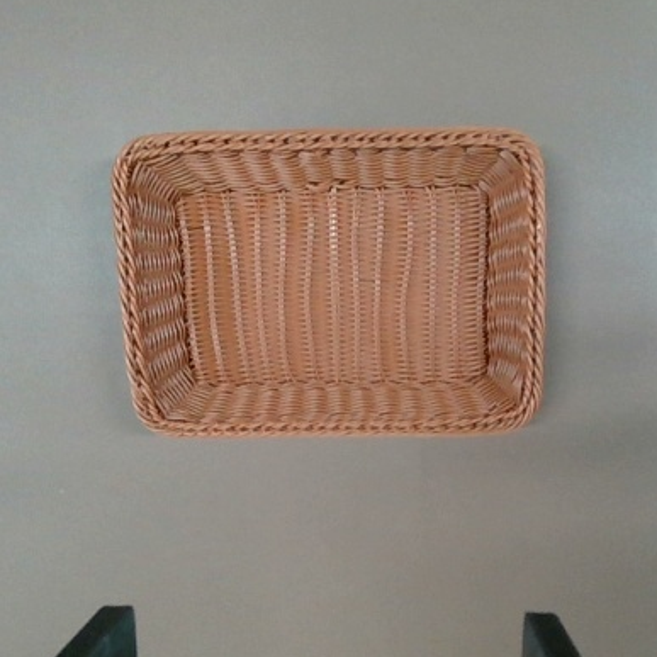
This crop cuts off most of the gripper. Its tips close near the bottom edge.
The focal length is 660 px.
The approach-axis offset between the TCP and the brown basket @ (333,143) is 37.5 cm.
